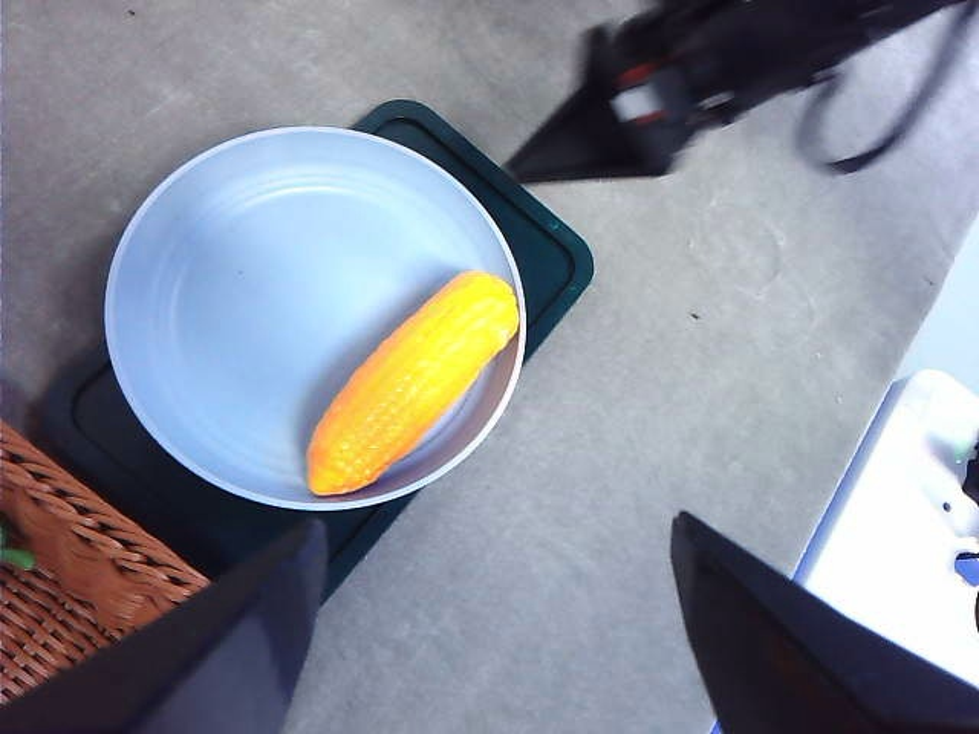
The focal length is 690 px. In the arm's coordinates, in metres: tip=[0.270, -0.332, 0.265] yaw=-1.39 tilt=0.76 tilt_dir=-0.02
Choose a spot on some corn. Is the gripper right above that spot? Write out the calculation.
Corn: pixel (422, 367)
Where the gripper would land: (413, 608)
Offset right in the image ~ -0.004 m
Offset up in the image ~ 0.106 m
Image right, in the arm's axes = (cos(yaw), sin(yaw)) = (cos(-1.39), sin(-1.39)) = (0.180, -0.984)
Image up, in the arm's axes = (-sin(yaw), cos(yaw)) = (0.984, 0.180)
Move = offset right * image right + offset up * image up = -0.004 * (0.180, -0.984) + 0.106 * (0.984, 0.180) = (0.104, 0.023) m
Target = tip + move = (0.270, -0.332) + (0.104, 0.023) = (0.374, -0.309) m
Length of the move = sqrt(0.104**2 + 0.023**2) = 0.107 m
Lined up (within 0.02 m)? 0.107 >= 0.02, so no
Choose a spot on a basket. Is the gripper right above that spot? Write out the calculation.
Basket: pixel (103, 580)
Where the gripper would land: (413, 608)
Offset right in the image ~ -0.132 m
Offset up in the image ~ 0.009 m
Image right, in the arm's axes = (cos(yaw), sin(yaw)) = (cos(-1.39), sin(-1.39)) = (0.180, -0.984)
Image up, in the arm's axes = (-sin(yaw), cos(yaw)) = (0.984, 0.180)
Move = offset right * image right + offset up * image up = -0.132 * (0.180, -0.984) + 0.009 * (0.984, 0.180) = (-0.015, 0.132) m
Target = tip + move = (0.270, -0.332) + (-0.015, 0.132) = (0.255, -0.200) m
Length of the move = sqrt((-0.015)**2 + 0.132**2) = 0.133 m
Lined up (within 0.02 m)? 0.133 >= 0.02, so no
